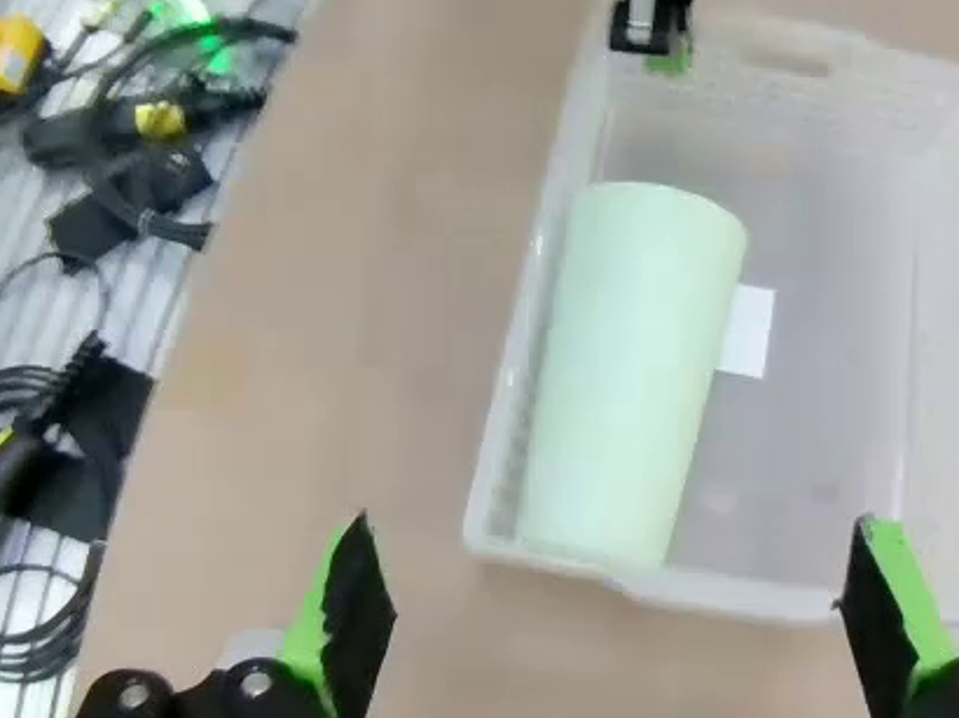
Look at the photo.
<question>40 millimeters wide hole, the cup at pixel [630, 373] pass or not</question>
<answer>no</answer>
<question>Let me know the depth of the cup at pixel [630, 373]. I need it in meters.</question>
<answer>It's about 0.33 meters away.</answer>
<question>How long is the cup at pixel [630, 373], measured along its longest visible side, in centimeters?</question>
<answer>15 centimeters end to end.</answer>
